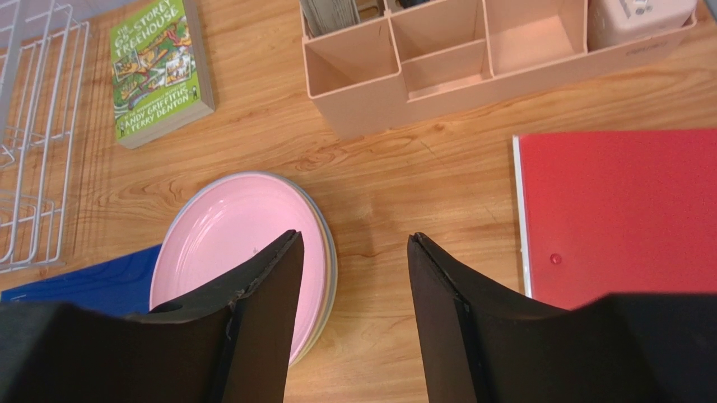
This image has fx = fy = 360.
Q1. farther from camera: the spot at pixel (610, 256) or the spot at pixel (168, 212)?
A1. spot at pixel (168, 212)

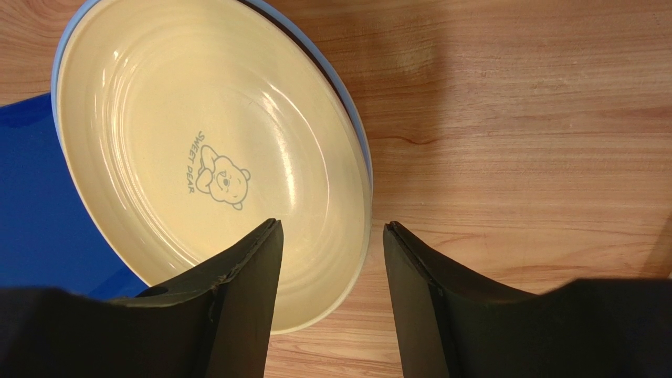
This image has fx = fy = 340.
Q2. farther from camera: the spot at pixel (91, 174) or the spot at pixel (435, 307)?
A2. spot at pixel (91, 174)

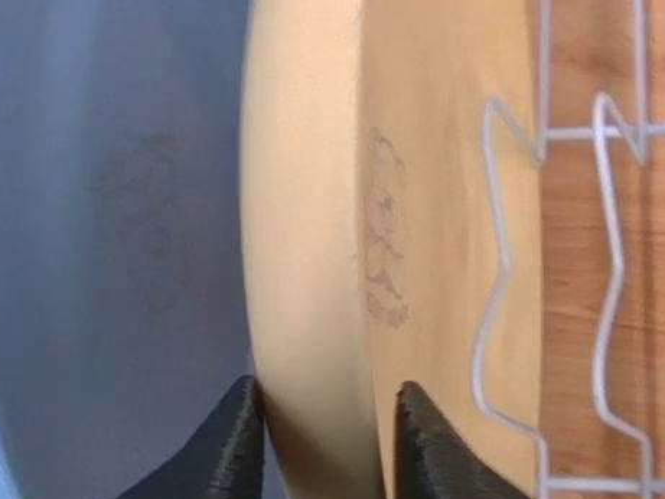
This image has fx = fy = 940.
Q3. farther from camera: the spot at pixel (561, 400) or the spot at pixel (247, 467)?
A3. spot at pixel (561, 400)

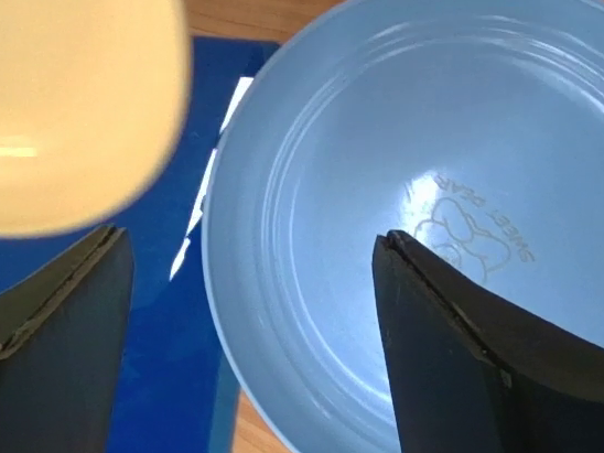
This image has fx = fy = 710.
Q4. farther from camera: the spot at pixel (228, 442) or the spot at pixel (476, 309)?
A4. spot at pixel (228, 442)

